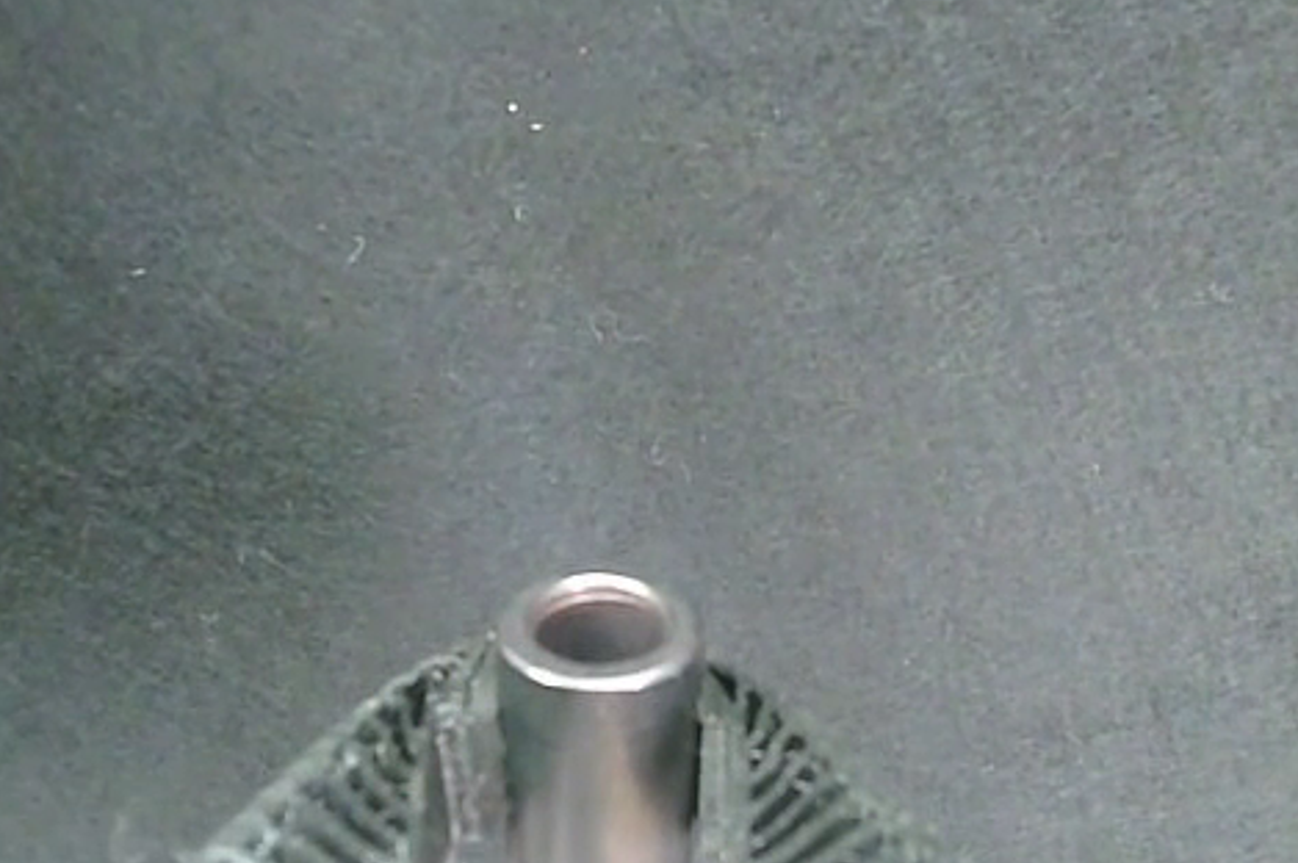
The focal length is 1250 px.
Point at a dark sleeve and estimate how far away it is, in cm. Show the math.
Location: (599, 770)
Edges: (507, 771), (696, 771)
Size in the image = 696 - 507 = 189 px
Real size ≈ 1.8 cm
Distance = focal length · real size / size in the image = 1250 · 1.8 / 189 = 11.9 cm
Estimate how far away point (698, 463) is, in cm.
19.2
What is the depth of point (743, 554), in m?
0.196
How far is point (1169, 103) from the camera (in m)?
0.184
